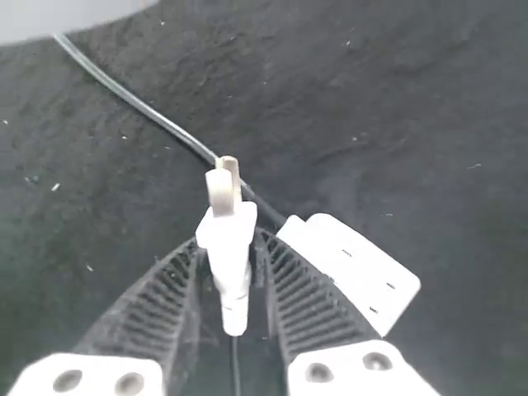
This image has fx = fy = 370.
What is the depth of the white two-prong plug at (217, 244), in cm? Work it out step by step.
True span ≈ 1.7 cm
Edge pixels: (197, 243), (249, 247)
Apparent span = √((249 − 197)² + (247 − 243)²) = 52 px
Depth = focal length × true span ÷ apparent span = 370 × 1.7 ÷ 52 = 12.1 cm
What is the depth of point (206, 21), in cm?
17.2
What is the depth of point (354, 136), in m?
0.170
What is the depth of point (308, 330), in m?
0.086
